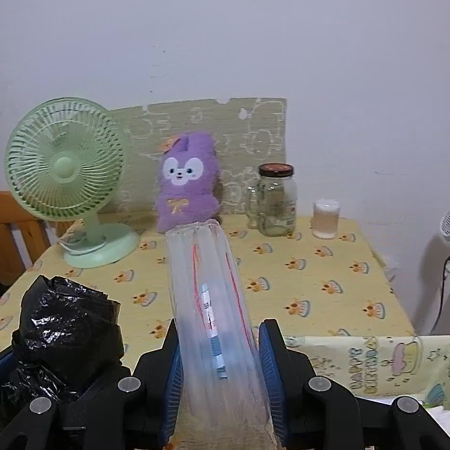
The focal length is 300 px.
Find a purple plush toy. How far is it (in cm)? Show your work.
Position in the image: (189, 171)
Edge pixels: (158, 181), (214, 182)
Apparent size = √((214 − 158)² + (182 − 181)²) = 56 px
Actual size ≈ 11.9 cm
Depth = focal length × actual size ÷ apparent size = 300 × 11.9 ÷ 56 = 63.8 cm
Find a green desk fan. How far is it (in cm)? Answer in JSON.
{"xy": [63, 158], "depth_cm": 39.1}
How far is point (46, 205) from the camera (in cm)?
42.8
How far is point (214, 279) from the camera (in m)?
0.117
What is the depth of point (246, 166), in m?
0.656
